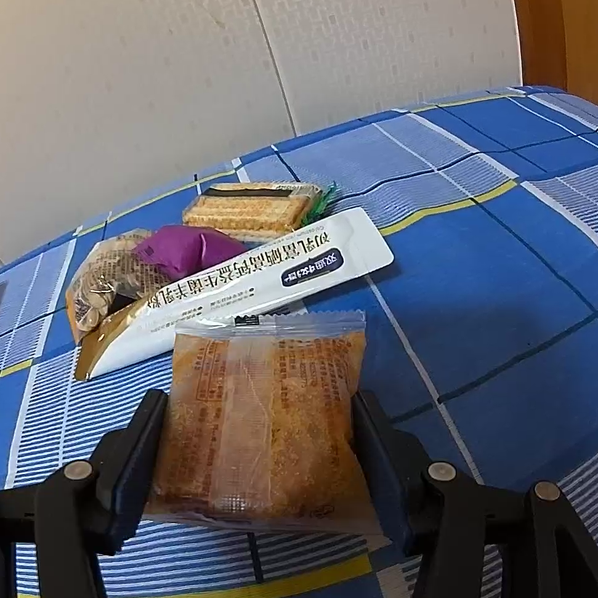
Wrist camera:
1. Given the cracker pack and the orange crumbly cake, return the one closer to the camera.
The orange crumbly cake.
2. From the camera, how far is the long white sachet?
Approx. 0.179 m.
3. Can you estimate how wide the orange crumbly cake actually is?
Approx. 0.054 m.
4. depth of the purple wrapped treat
Approx. 0.189 m.
